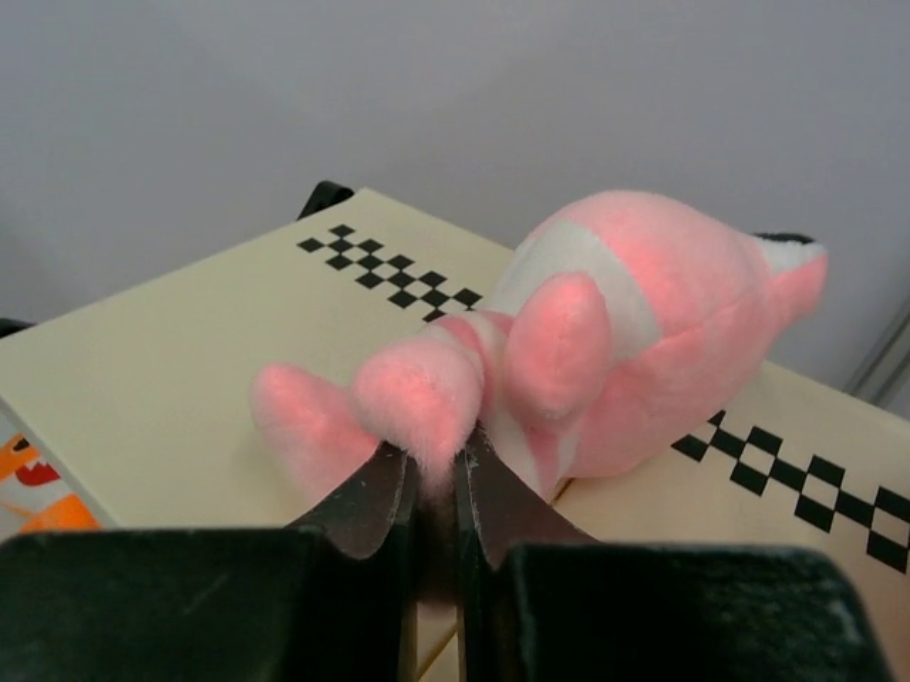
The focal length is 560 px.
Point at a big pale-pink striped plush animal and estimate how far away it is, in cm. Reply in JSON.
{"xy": [636, 311], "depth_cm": 15.4}
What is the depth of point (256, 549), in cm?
3.3
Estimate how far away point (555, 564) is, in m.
0.033
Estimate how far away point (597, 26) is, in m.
0.426
